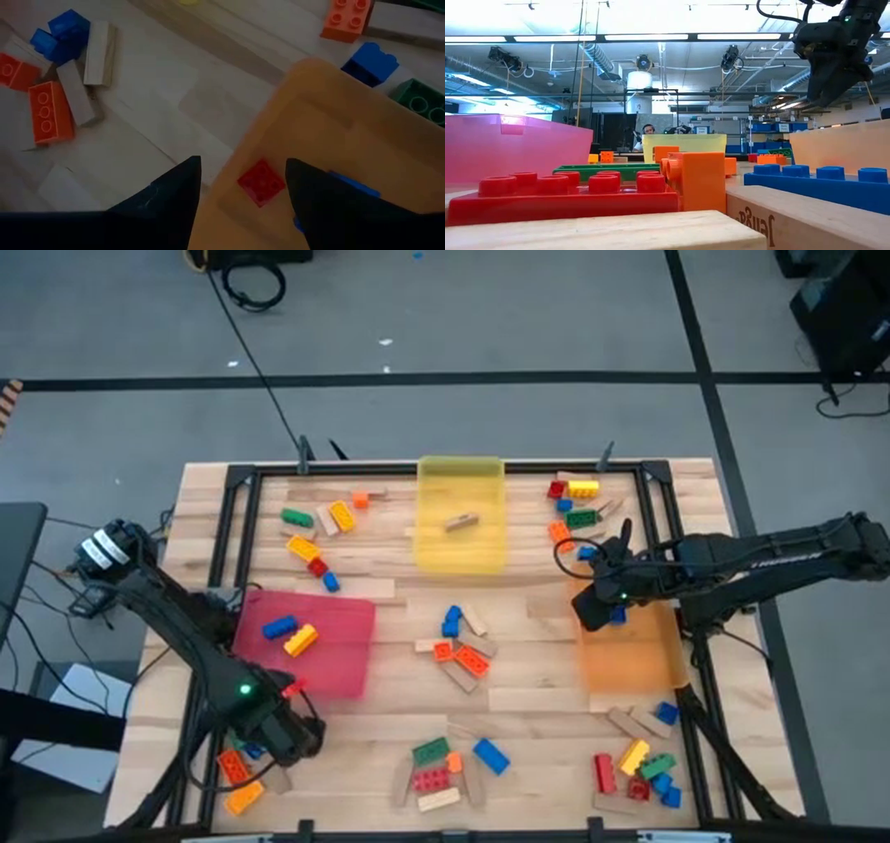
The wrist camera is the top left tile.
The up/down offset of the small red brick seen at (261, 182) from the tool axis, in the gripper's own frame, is 62 mm down.
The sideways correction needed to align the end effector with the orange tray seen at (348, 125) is 104 mm to the right.
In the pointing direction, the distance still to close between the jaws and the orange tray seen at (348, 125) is 102 mm.
